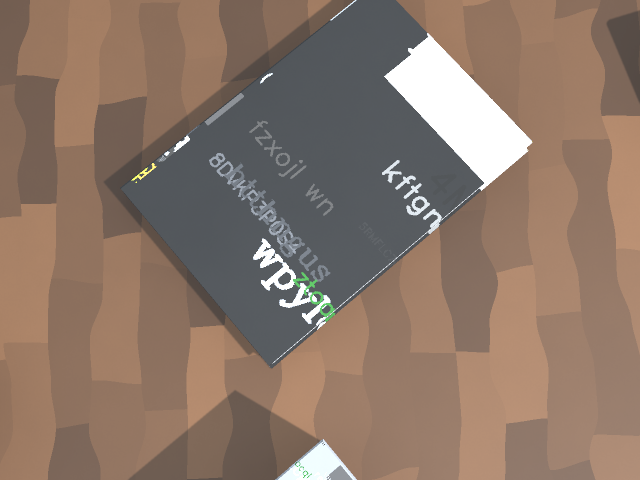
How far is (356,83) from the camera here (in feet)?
1.705

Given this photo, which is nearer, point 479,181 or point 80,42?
point 479,181

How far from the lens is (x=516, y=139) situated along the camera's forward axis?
0.509 meters

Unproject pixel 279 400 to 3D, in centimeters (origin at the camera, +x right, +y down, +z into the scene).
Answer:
(-2.0, 7.9, 49.6)

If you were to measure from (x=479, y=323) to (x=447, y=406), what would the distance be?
0.044m

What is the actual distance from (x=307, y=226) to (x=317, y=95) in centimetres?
7.0

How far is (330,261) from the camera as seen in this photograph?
0.498 meters

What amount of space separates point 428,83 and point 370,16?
0.048m

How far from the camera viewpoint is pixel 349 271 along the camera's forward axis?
1.627 ft

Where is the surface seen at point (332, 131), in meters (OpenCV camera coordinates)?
(0.006, -0.055, 0.514)

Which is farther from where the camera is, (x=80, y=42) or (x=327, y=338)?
(x=80, y=42)

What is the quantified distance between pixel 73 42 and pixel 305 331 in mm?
204

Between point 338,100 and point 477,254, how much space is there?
10.6cm

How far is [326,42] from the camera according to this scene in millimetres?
526

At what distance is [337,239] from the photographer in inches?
19.69

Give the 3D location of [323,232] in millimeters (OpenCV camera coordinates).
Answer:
(2, -4, 501)

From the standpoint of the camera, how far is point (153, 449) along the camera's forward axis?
0.492 metres

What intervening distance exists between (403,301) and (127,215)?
14.8 centimetres

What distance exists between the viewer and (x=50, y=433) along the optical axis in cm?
49.6

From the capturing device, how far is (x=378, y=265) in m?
0.496
